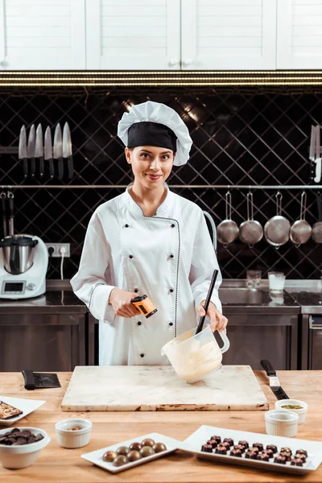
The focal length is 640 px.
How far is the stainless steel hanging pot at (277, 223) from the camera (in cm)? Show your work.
Opposite edges: (280, 192), (274, 246)
Real span ≈ 30.8 cm
Span in pixels = √((280 − 274)² + (246 − 192)²) = 54 px
Distance from the camera = focal length × real span ÷ span in pixels = 640 × 30.8 ÷ 54 = 365.0 cm
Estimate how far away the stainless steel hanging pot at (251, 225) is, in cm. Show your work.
Opposite edges: (250, 191), (250, 245)
Real span ≈ 30.2 cm
Span in pixels = 245 − 191 = 54 px
Distance from the camera = focal length × real span ÷ span in pixels = 640 × 30.2 ÷ 54 = 357.9 cm
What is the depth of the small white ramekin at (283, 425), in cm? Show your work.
Opposite edges: (265, 423), (298, 423)
Real span ≈ 7.7 cm
Span in pixels = 298 − 265 = 33 px
Distance from the camera = focal length × real span ÷ span in pixels = 640 × 7.7 ÷ 33 = 149.3 cm
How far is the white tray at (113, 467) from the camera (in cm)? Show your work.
Opposite edges: (95, 465), (178, 440)
Real span ≈ 18.6 cm
Span in pixels = √((178 − 95)² + (465 − 440)²) = 87 px
Distance from the camera = focal length × real span ÷ span in pixels = 640 × 18.6 ÷ 87 = 136.8 cm
